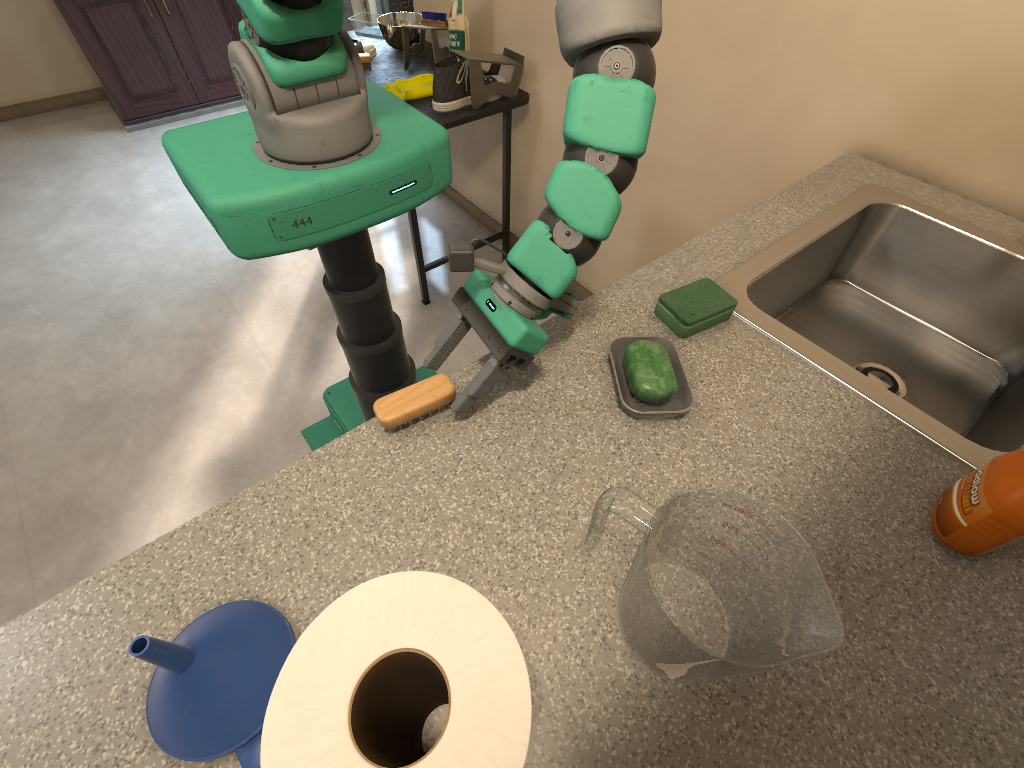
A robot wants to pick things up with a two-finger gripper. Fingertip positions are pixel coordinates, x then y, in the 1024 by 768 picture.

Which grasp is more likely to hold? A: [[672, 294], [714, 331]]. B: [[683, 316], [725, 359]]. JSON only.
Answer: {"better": "A", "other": "finger_hits_object"}

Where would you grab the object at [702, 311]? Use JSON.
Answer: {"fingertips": [[654, 302], [696, 339]]}

